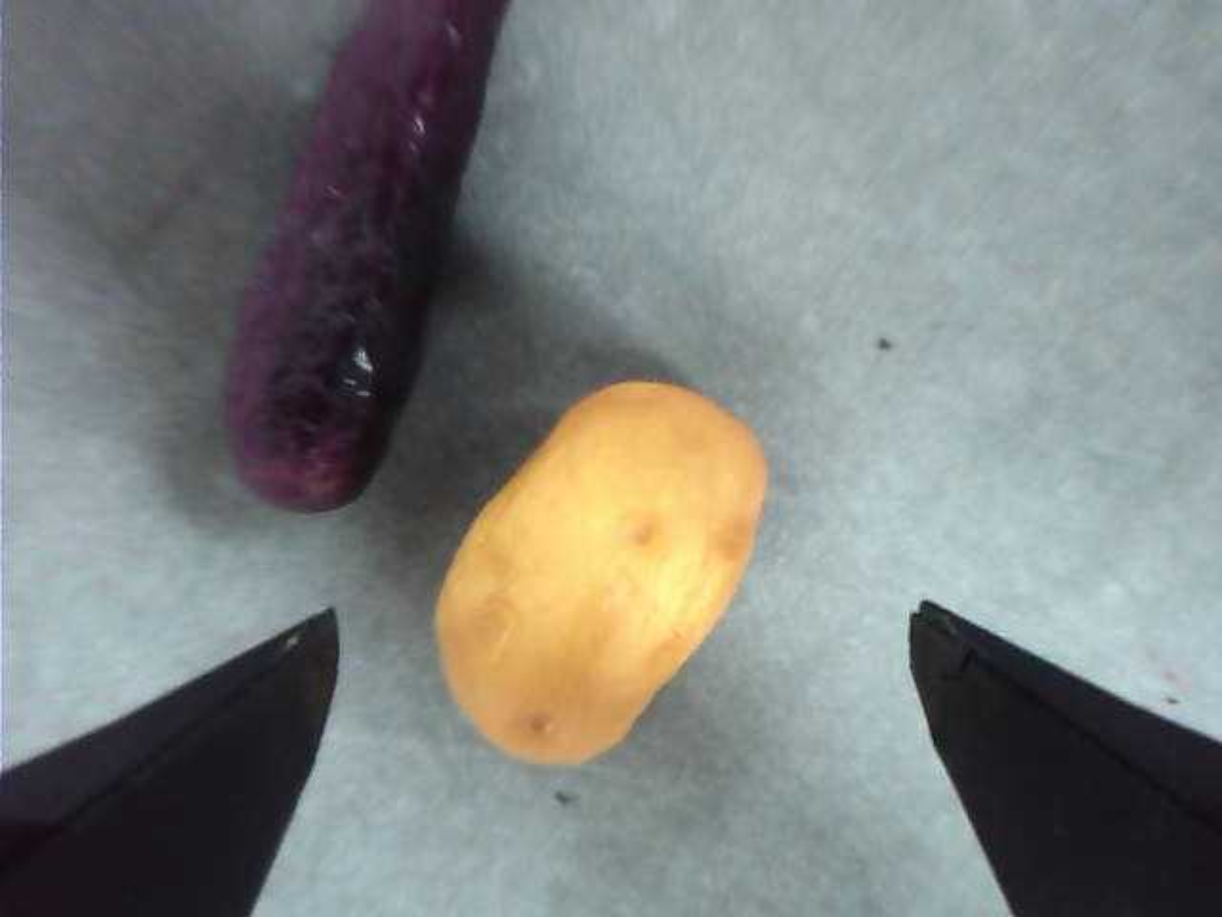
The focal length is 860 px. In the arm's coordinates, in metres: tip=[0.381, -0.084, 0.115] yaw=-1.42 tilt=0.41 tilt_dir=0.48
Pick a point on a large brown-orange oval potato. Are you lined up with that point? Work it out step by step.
Large brown-orange oval potato: pixel (596, 572)
Where the gripper would land: (657, 594)
Offset right in the picture ≈ -0.014 m
Offset up in the picture ≈ 0.004 m
Picture right, in the arm's axes = (cos(yaw), sin(yaw)) = (cos(-1.42), sin(-1.42)) = (0.150, -0.989)
Picture up, in the arm's axes = (-sin(yaw), cos(yaw)) = (0.989, 0.150)
Move = offset right × picture right + offset up × picture up = -0.014 × (0.150, -0.989) + 0.004 × (0.989, 0.150) = (0.002, 0.014) m
Target = tip + move = (0.381, -0.084) + (0.002, 0.014) = (0.383, -0.070) m
Distance to move = √(0.002² + 0.014²) = 0.014 m
Lined up (within 0.02 m)? 0.014 < 0.02, so yes
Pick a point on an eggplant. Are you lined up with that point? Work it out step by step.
Eggplant: pixel (325, 358)
Where the gripper would land: (657, 594)
Offset right in the picture ≈ -0.080 m
Offset up in the picture ≈ 0.054 m
Picture right, in the arm's axes = (cos(yaw), sin(yaw)) = (cos(-1.42), sin(-1.42)) = (0.150, -0.989)
Picture up, in the arm's axes = (-sin(yaw), cos(yaw)) = (0.989, 0.150)
Move = offset right × picture right + offset up × picture up = -0.080 × (0.150, -0.989) + 0.054 × (0.989, 0.150) = (0.041, 0.087) m
Target = tip + move = (0.381, -0.084) + (0.041, 0.087) = (0.422, 0.003) m
Distance to move = √(0.041² + 0.087²) = 0.096 m
Lined up (within 0.02 m)? 0.096 ≥ 0.02, so no
